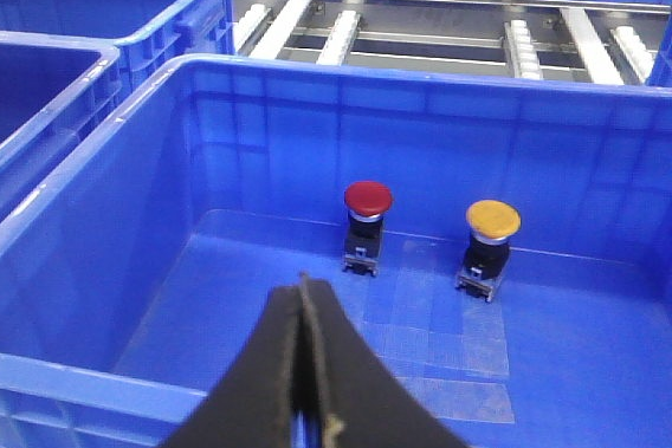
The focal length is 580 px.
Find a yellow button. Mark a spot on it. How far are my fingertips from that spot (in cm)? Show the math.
Where the fingertips would meet: pixel (301, 327), depth ≈ 11.7 cm
Yellow button: pixel (493, 219), depth ≈ 42.4 cm
Ahead = object depth - fingertip depth = 42.4 - 11.7 = 30.7 cm
Right of the fingertips ≈ 14.2 cm
Down from the fingertips ≈ 0.4 cm
Straight-line distance = sqrt(ahead^2 + right^2 + down^2) = sqrt(30.7^2 + 14.2^2 + 0.4^2) = 33.8 cm
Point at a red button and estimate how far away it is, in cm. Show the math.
Location: (368, 200)
Edge pixels: (344, 198), (393, 198)
Apparent span = 393 - 344 = 49 px
Actual span ≈ 3.7 cm
Depth = focal length * actual span / apparent span = 580 * 3.7 / 49 = 43.8 cm
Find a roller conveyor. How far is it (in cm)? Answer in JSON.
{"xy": [435, 28], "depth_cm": 114.0}
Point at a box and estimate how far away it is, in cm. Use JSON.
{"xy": [270, 135], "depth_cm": 49.3}
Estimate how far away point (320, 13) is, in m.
1.18
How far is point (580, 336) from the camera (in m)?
0.42
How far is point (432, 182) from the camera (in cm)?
48.2
